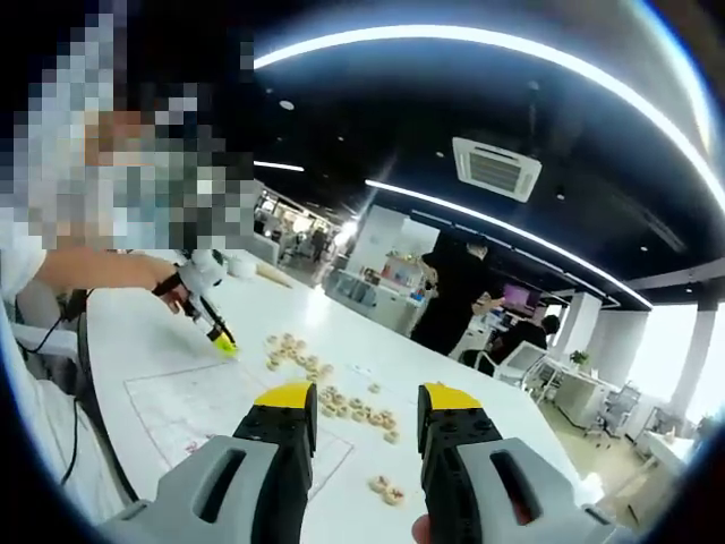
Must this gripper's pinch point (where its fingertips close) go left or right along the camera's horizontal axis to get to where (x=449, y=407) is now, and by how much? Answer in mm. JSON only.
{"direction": "right", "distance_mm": 21}

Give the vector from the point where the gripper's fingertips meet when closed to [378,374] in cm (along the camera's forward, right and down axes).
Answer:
(51.0, 2.5, 23.0)

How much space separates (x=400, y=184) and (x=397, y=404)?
4.10 metres

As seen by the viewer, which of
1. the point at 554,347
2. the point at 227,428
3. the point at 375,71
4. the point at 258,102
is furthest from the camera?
the point at 554,347

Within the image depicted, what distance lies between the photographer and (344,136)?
10.034ft

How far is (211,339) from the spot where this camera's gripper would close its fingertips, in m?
0.37

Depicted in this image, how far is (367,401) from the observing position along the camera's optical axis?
471 mm

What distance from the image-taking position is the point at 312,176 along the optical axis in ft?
16.52

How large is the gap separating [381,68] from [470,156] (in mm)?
1273

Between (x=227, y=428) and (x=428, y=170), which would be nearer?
(x=227, y=428)

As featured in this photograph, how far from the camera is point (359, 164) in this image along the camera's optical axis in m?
3.90

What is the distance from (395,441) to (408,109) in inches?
102.82

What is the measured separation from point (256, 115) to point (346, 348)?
3.93 metres

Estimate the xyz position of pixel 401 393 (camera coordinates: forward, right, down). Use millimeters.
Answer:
(565, 92, 312)

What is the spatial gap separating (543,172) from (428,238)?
103.03 inches

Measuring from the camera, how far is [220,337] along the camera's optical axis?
1.193 ft

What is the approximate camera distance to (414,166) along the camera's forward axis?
3235 mm

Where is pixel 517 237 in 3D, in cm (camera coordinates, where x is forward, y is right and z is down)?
(418.5, 310.3, -75.6)

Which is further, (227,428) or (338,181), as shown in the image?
(338,181)

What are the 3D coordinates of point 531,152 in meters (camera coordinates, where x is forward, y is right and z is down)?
(1.695, 1.616, -1.189)

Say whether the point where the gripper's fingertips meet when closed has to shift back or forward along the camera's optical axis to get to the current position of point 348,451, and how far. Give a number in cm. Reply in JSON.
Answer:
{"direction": "forward", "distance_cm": 17.0}

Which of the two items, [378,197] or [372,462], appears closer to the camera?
[372,462]

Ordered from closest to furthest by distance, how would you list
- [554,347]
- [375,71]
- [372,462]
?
[372,462] < [375,71] < [554,347]

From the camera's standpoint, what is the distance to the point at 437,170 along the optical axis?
10.041 ft

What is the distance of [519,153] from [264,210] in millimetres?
4784

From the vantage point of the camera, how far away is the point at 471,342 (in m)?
2.90

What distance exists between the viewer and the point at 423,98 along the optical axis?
173.7cm
